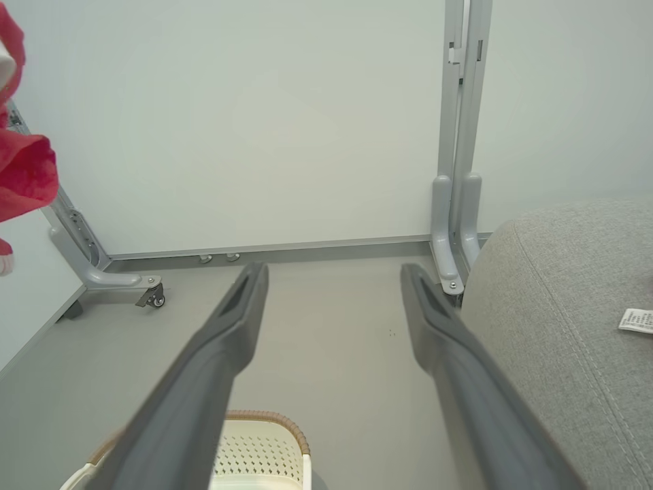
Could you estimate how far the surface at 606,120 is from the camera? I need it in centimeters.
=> 65.4 cm.
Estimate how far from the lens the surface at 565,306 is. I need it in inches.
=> 11.8 in.
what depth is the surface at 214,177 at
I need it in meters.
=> 0.802 m.
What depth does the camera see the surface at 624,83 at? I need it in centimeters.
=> 61.4 cm.
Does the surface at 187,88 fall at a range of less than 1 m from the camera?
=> Yes.
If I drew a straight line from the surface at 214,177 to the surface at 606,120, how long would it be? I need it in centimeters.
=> 84.5 cm.
